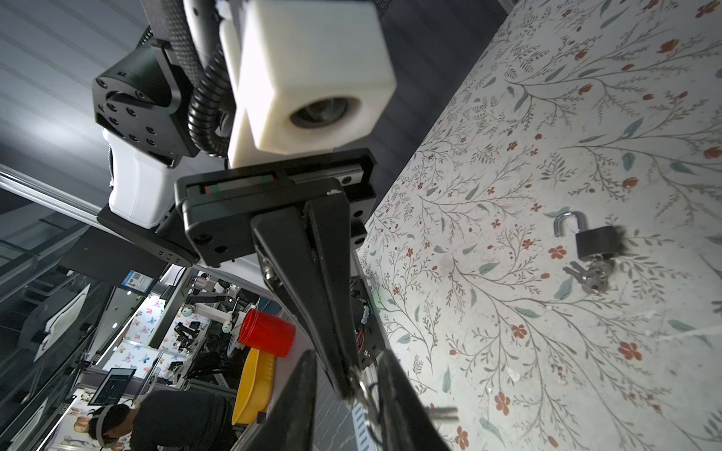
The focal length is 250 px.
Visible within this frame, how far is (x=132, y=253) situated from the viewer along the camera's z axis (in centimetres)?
78.5

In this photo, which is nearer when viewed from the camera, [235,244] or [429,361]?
[235,244]

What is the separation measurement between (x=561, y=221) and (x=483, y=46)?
58.1 centimetres

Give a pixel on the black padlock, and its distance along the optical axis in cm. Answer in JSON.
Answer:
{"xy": [595, 241], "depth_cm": 25.6}

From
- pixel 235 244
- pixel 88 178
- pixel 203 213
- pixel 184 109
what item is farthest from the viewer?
pixel 88 178

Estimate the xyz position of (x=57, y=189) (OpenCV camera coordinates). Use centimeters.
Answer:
(-73.0, -7.2, 63.6)

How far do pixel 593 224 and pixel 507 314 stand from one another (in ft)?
0.427

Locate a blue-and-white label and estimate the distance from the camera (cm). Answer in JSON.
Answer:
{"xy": [136, 279], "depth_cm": 78.2}

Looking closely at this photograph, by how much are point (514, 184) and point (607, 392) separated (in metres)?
0.254

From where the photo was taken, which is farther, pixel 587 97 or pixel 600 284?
pixel 587 97

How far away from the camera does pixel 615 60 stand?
0.336m

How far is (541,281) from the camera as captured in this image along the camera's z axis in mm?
294

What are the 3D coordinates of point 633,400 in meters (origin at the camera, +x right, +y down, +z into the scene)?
(0.227, 0.134, 0.201)

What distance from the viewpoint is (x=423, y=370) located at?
1.212 ft

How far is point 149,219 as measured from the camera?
30.5 centimetres

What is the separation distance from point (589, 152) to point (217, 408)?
242.1 centimetres

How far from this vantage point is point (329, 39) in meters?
0.054

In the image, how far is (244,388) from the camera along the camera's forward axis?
32.12 inches

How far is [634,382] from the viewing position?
205mm
